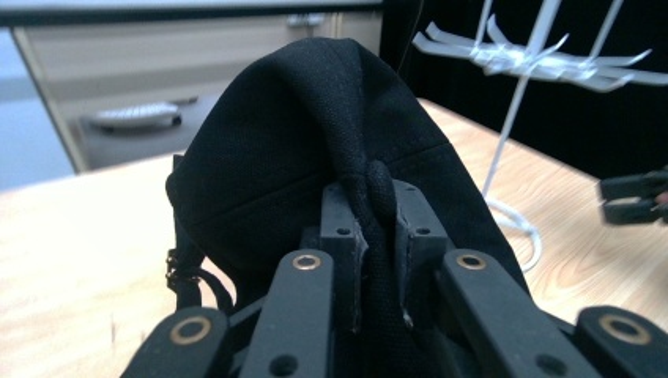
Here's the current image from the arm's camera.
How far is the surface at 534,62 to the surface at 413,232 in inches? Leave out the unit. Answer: 11.9
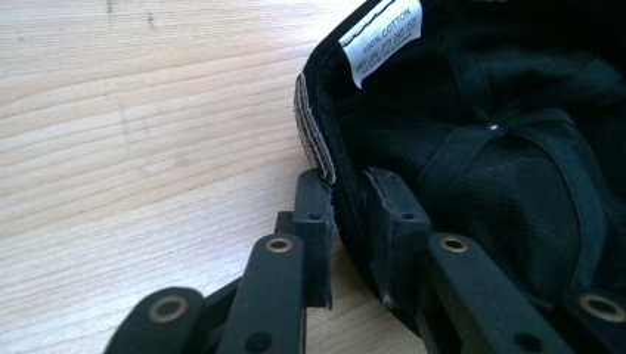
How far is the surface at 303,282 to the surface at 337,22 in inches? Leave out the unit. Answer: 7.6
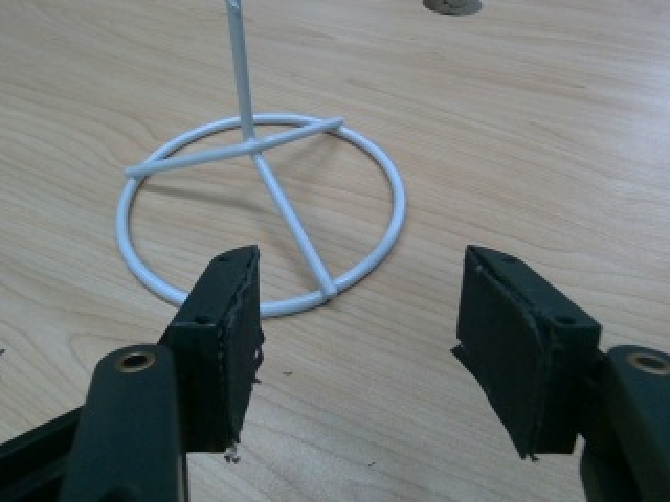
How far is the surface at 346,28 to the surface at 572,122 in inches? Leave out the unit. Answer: 7.1
